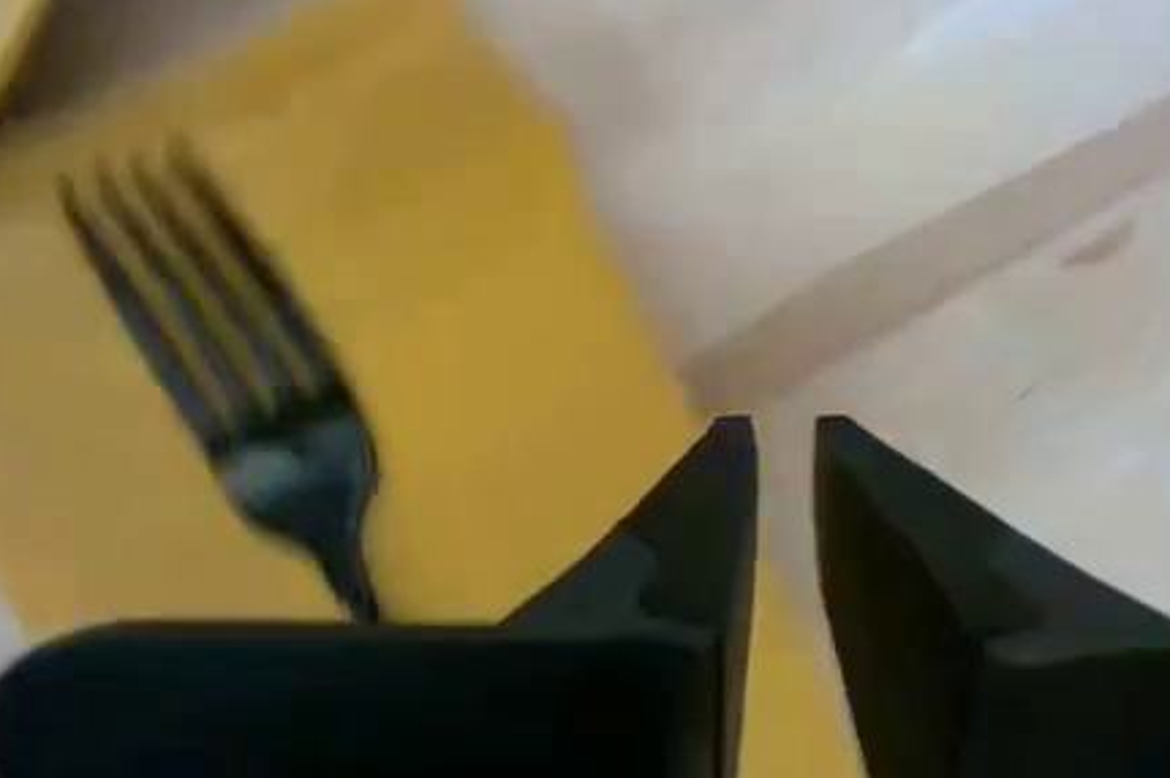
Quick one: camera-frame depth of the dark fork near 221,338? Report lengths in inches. Roughly 5.7 inches
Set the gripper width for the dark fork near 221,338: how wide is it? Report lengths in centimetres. Roughly 2.6 centimetres
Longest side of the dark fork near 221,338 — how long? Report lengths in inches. Roughly 3.2 inches
